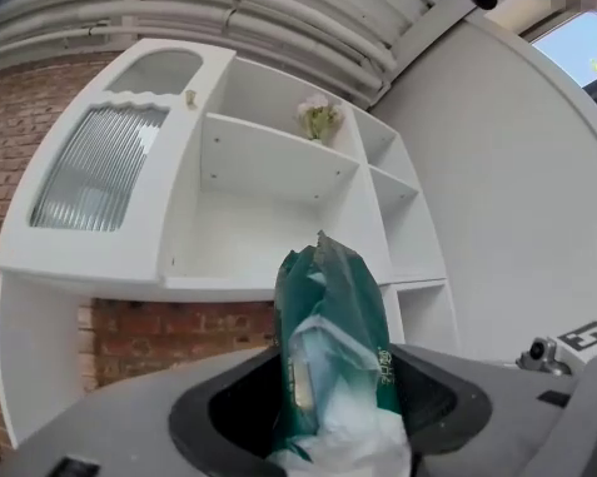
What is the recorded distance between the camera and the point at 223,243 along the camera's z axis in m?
0.52

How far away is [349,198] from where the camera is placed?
1.719ft

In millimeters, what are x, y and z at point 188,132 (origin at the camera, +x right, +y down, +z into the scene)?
(-197, -185, 296)

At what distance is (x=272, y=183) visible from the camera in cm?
56.5

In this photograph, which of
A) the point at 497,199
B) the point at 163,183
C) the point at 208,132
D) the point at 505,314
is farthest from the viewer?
the point at 497,199

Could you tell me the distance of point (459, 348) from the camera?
39.9 cm

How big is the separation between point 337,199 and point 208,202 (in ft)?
1.27

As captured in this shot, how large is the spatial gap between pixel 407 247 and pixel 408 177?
28.7 centimetres

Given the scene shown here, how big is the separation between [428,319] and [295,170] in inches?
25.43

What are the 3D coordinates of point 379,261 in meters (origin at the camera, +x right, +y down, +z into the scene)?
(0.183, 0.051, 0.399)

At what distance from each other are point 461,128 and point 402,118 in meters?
0.47

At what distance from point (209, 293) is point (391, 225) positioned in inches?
26.66

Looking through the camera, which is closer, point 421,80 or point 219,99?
point 219,99

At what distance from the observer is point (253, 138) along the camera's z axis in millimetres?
411

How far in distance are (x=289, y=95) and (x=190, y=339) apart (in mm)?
825

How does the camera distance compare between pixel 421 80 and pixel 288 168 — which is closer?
pixel 288 168

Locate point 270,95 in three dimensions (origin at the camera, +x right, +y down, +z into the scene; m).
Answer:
(-0.113, -0.502, 0.591)

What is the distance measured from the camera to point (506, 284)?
0.46m

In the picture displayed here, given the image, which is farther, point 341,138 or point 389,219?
point 389,219

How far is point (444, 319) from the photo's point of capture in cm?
46.2

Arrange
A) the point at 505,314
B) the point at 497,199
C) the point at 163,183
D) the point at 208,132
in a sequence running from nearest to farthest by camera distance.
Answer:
the point at 163,183
the point at 208,132
the point at 505,314
the point at 497,199

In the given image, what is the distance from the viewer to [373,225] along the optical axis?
42.9 cm

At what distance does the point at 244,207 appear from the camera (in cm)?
58.3
